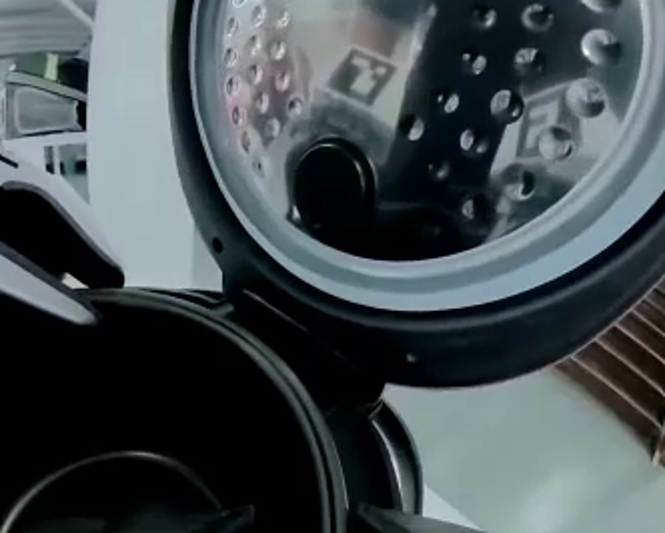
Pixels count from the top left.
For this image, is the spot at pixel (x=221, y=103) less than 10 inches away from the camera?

yes

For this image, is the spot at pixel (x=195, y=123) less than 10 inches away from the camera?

yes

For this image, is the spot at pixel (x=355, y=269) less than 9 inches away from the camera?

yes

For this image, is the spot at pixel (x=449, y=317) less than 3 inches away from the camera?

no

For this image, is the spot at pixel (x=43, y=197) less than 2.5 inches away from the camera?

no

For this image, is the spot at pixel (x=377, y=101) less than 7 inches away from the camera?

yes

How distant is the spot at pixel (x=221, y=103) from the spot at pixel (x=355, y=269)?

5.1 inches

